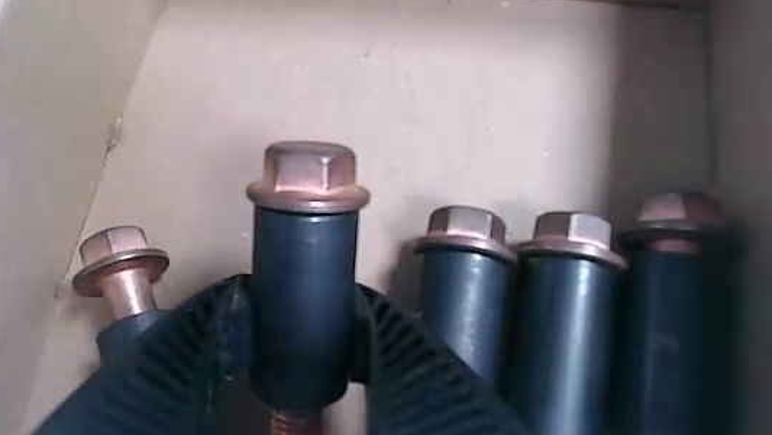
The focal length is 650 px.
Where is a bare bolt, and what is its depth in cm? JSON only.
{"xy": [123, 266], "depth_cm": 14.1}
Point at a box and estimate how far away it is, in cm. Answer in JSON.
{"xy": [538, 36], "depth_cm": 16.4}
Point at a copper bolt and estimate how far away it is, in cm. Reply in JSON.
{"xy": [294, 432], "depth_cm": 11.9}
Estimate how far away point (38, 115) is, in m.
0.145
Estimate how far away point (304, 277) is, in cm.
11.6
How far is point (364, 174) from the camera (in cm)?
15.6
